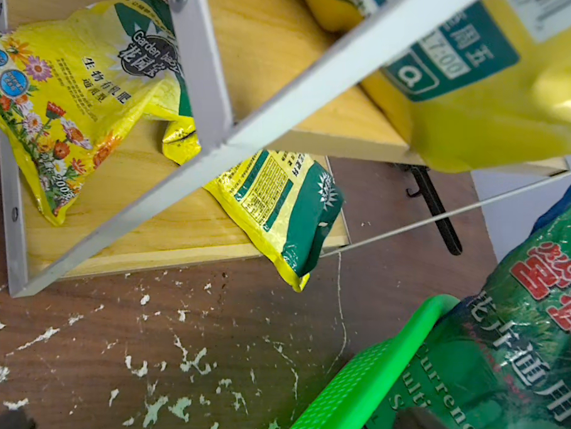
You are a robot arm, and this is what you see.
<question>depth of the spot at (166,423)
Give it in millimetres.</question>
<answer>About 272 millimetres from the camera.</answer>
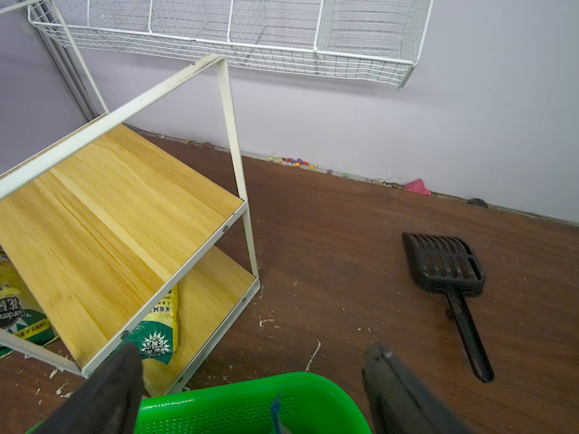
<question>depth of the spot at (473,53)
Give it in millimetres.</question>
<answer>About 448 millimetres from the camera.</answer>
